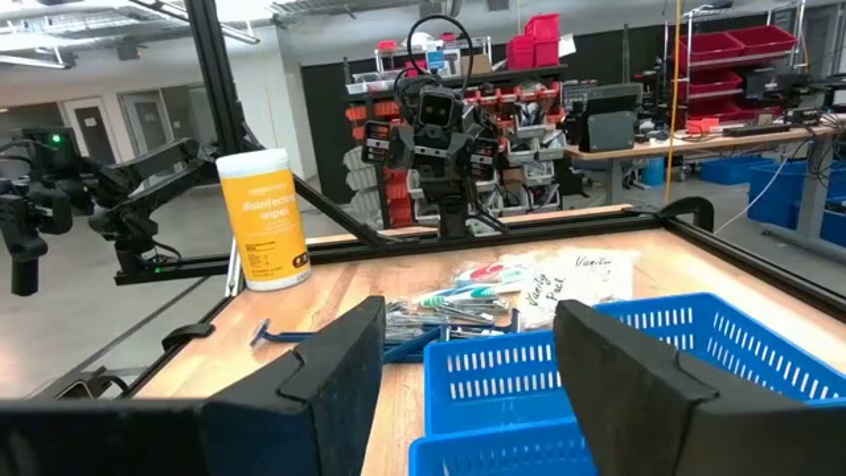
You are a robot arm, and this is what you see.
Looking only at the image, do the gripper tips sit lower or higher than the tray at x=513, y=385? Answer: The gripper tips are higher in the image.
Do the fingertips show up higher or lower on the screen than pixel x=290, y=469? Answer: The fingertips are higher in the image.
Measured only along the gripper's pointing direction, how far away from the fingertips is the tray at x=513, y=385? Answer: About 0.201 meters along the axis.
